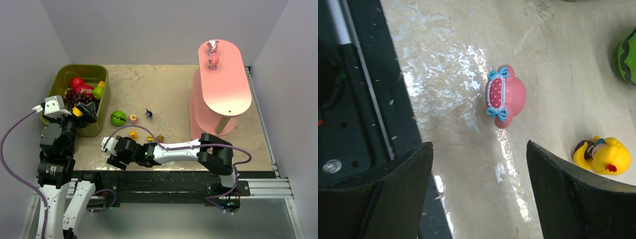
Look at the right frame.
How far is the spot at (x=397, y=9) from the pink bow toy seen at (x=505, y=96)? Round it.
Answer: 16 centimeters
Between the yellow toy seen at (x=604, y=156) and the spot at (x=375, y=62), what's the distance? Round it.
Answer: 25 centimeters
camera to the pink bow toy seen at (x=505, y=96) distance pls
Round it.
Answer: 16 centimeters
